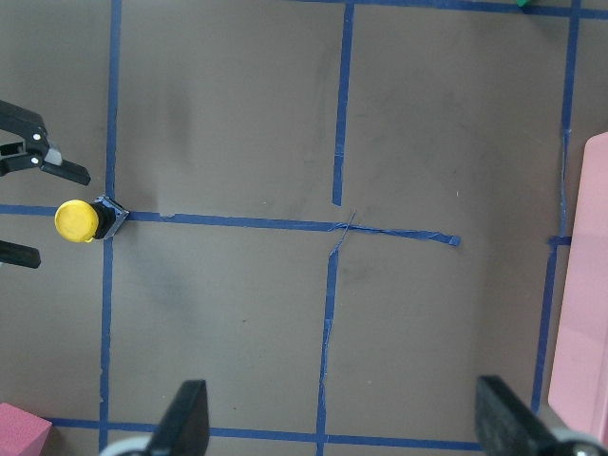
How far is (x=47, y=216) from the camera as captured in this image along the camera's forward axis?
0.473 m

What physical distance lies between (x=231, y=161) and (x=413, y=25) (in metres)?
0.237

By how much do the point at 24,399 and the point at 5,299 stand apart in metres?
0.113

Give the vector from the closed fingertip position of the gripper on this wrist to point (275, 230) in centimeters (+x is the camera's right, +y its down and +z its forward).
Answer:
(-4.3, -5.7, 31.2)

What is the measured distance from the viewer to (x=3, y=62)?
463mm

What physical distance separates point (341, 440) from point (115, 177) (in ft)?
1.235

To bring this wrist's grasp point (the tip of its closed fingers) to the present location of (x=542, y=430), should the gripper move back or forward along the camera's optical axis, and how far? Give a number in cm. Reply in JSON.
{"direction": "back", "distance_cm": 4.9}

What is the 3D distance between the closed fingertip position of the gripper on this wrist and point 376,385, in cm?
34.6

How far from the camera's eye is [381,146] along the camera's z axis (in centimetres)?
46.6

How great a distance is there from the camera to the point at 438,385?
1.578ft

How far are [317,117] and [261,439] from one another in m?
0.356

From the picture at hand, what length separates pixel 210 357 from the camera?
48.1 centimetres

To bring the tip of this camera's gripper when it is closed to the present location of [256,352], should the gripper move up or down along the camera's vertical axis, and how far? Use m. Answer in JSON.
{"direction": "down", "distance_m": 0.076}

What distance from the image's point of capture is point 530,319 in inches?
18.74

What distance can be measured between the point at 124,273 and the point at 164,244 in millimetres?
54

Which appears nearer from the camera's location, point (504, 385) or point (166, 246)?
point (504, 385)

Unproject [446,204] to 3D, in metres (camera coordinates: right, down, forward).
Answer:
(0.150, -0.027, 0.469)

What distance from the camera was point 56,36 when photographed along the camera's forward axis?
1.512 ft

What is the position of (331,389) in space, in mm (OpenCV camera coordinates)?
(28, 175, 482)

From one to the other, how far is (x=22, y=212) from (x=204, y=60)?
0.836ft

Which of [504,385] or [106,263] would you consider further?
[106,263]

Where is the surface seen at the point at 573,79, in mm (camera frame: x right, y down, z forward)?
(281, -158, 460)

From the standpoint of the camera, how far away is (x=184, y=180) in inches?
18.48

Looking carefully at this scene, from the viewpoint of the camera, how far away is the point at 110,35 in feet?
1.510

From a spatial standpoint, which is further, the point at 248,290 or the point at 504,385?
the point at 248,290
